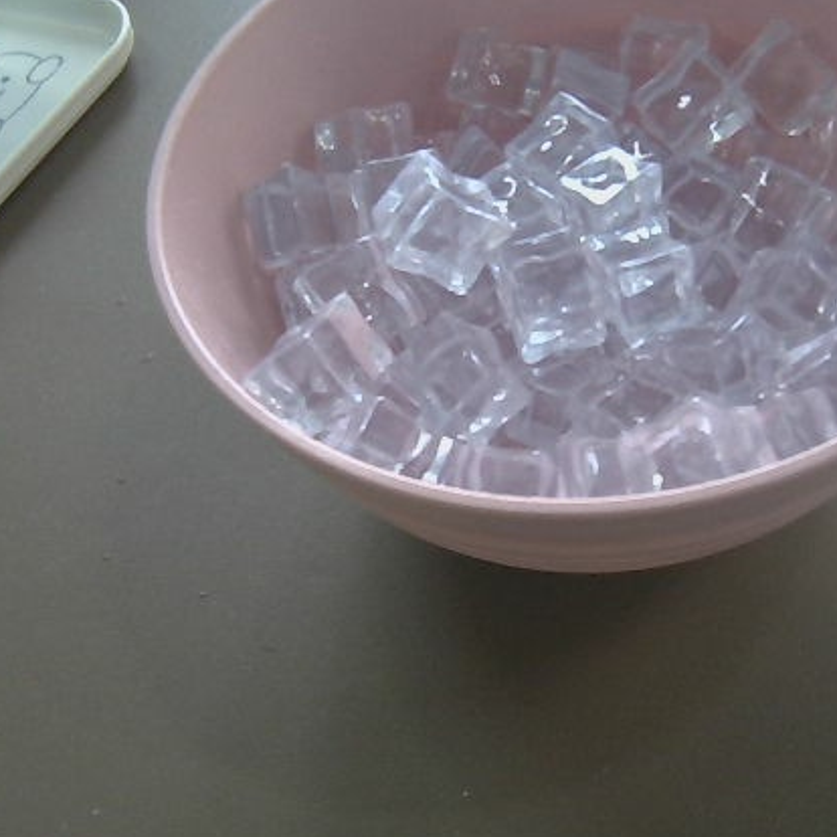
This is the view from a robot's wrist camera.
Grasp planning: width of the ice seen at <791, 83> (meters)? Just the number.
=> 0.026
